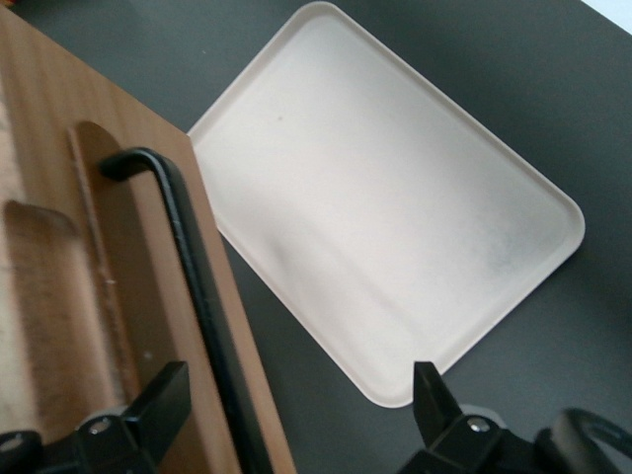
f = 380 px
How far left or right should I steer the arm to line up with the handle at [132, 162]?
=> 7.5cm to the left
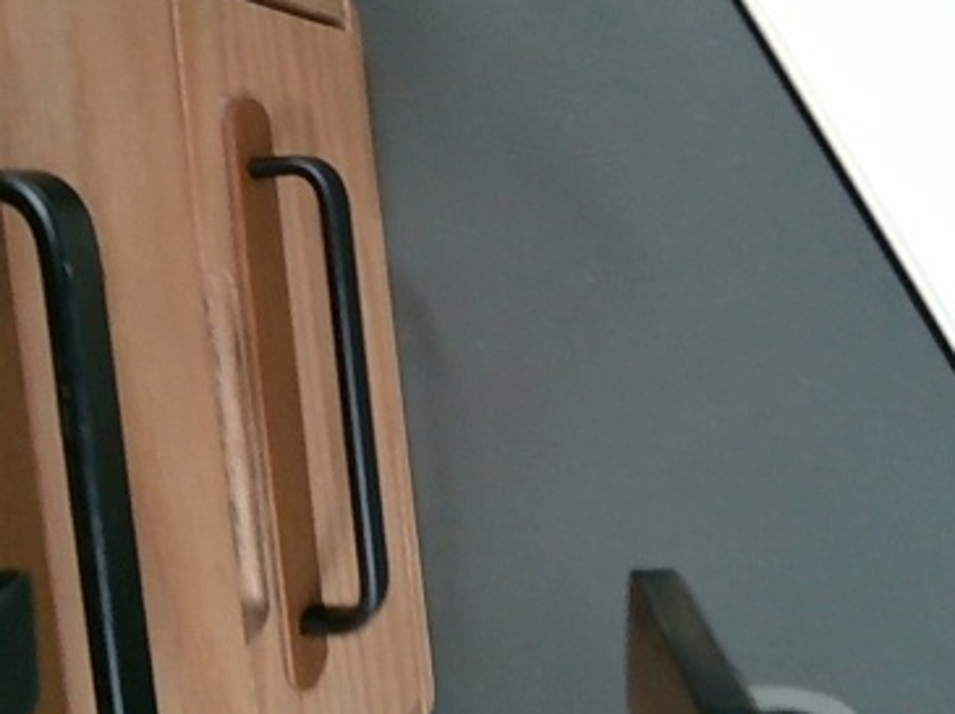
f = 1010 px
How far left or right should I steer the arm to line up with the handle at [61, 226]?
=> 5.6cm to the left
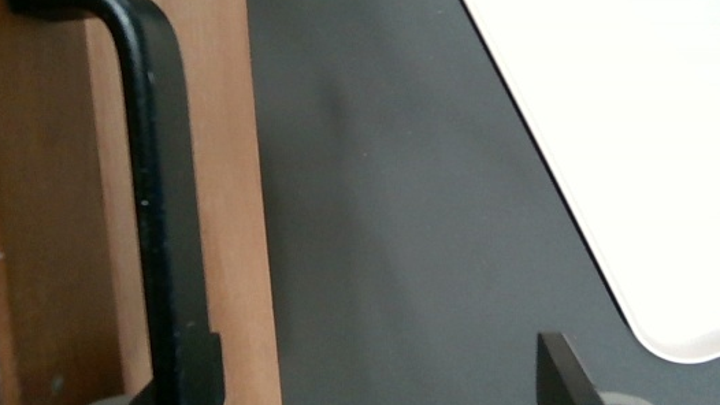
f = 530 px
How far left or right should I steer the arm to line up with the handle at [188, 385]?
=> 3.6cm to the left
